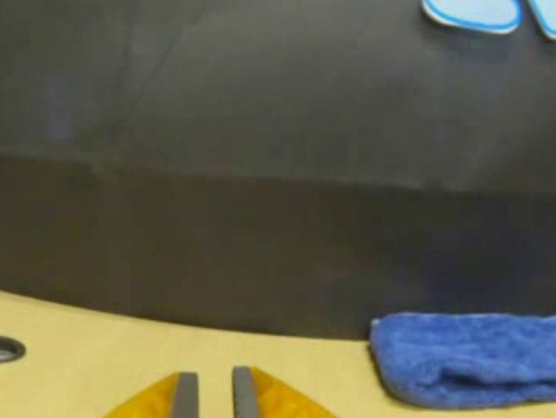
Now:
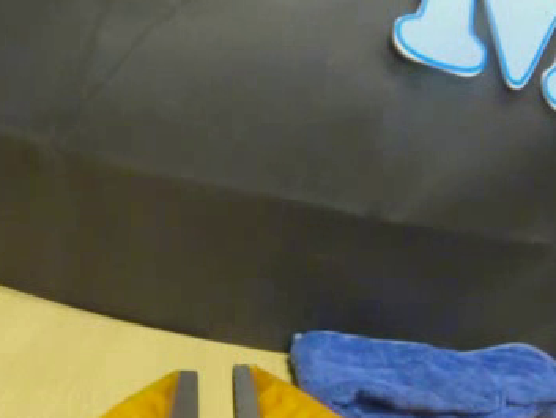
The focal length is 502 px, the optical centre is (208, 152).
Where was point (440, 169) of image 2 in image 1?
[495, 133]
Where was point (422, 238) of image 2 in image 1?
[490, 207]
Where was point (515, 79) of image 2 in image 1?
[554, 29]
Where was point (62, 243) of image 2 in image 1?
[129, 256]
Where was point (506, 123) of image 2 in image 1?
[553, 75]
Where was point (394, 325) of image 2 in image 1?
[475, 300]
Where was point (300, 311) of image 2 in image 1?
[375, 296]
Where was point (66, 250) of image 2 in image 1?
[134, 262]
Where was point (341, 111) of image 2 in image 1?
[384, 87]
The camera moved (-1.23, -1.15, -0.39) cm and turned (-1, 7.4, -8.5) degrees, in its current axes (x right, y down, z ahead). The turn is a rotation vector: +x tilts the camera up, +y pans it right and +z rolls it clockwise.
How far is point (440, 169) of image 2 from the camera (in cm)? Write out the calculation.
Match in image 1: (495, 133)
Lens distortion: too large to triangulate
Depth by eye ≈ 50.7 cm
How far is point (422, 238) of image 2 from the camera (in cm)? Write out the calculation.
Match in image 1: (490, 207)
Lens distortion: too large to triangulate
Depth by eye ≈ 50.7 cm
